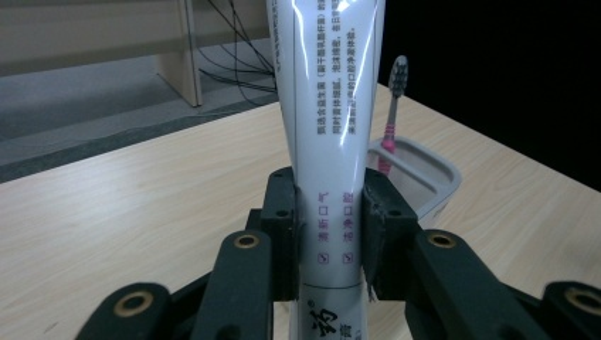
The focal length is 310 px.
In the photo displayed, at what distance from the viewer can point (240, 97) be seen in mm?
1818

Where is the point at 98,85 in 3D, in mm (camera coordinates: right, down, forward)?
(-1202, -503, 1815)

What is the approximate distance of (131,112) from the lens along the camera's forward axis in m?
1.627

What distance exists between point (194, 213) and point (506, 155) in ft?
1.544

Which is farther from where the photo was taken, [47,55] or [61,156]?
[61,156]

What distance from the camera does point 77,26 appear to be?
1189 millimetres

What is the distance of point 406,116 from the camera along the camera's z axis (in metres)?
0.540

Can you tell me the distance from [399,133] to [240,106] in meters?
1.370

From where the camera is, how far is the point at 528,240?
0.357 meters

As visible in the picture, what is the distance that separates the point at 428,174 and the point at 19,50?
150.3 cm

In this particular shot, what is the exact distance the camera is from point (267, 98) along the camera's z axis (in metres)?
1.824

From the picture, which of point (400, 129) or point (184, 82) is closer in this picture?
point (400, 129)

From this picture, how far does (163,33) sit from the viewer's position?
1.399 metres

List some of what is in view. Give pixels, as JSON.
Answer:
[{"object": "white tube", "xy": [329, 128]}]

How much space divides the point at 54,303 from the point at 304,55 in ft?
0.959

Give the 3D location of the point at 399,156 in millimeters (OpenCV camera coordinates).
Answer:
(90, -12, 281)

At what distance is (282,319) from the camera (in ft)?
0.835

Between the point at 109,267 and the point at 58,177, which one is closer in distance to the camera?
the point at 109,267
